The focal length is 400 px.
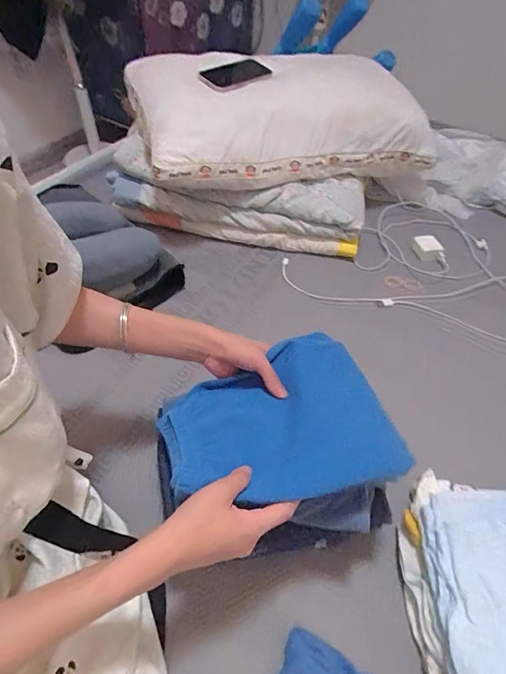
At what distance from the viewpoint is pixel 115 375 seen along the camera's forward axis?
65.9cm

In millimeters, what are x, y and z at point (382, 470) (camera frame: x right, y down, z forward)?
(125, 129, 384)

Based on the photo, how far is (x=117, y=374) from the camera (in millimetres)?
659

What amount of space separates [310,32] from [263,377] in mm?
2278

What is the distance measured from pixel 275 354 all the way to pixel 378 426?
0.459 ft

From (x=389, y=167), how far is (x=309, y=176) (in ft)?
0.72

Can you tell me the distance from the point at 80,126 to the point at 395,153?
1.57 metres

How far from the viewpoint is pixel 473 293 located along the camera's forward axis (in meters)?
0.83

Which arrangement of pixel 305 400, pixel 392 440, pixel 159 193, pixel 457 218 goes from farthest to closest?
pixel 457 218
pixel 159 193
pixel 305 400
pixel 392 440

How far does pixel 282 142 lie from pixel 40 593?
0.93 meters

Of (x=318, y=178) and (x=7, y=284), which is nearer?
(x=7, y=284)

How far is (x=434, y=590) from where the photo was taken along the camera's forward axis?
0.44 m

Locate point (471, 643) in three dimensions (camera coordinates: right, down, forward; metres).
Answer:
(0.218, 0.306, 0.396)

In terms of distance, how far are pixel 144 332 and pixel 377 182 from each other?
78.5cm

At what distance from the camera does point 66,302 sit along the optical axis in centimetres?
37.0

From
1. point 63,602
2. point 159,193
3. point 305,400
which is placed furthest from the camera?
point 159,193

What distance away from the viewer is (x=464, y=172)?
43.12 inches

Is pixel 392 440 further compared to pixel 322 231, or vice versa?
pixel 322 231

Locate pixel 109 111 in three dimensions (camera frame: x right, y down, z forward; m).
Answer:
(-0.640, -1.004, 1.770)

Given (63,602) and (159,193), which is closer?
(63,602)

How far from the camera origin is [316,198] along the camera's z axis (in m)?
0.86

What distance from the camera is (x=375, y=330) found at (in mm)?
812

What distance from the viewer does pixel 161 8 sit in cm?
153.5
